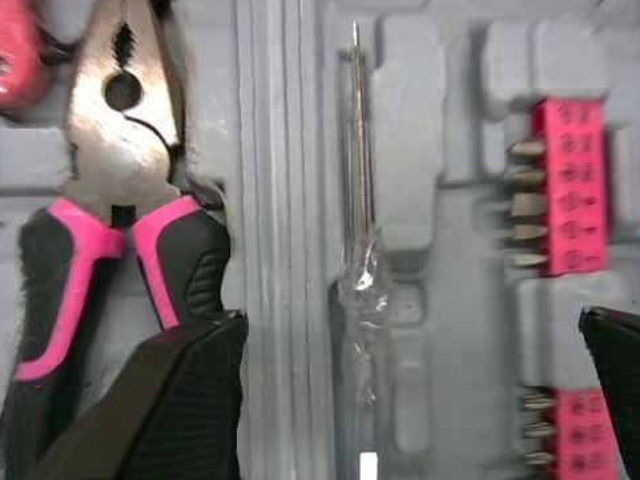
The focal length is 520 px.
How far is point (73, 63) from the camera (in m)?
0.124
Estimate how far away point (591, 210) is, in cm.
13.6
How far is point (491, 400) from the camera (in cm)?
14.0
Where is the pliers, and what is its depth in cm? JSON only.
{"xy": [127, 103], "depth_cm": 12.7}
